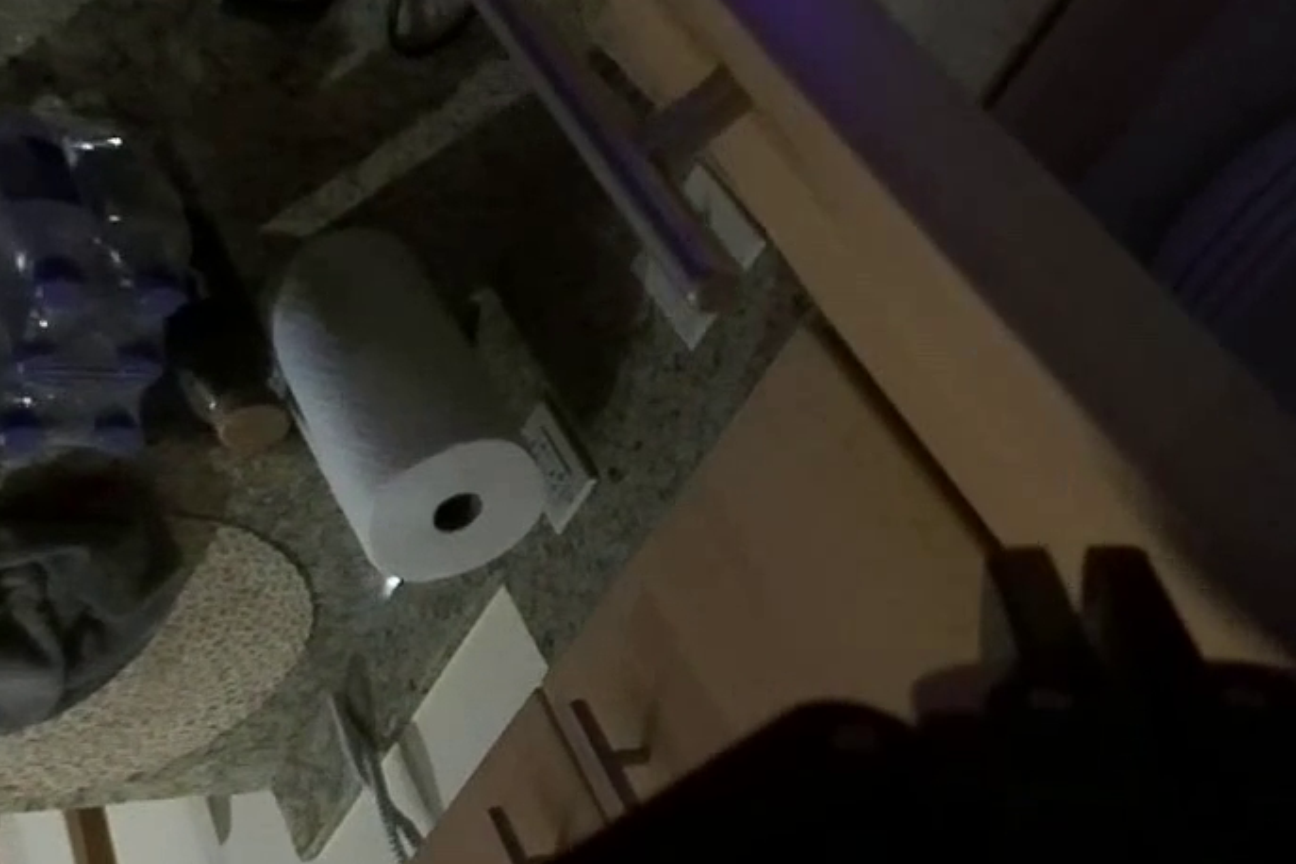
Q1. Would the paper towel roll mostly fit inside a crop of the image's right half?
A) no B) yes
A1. A

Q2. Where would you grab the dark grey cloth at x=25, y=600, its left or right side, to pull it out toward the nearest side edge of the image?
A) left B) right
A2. A

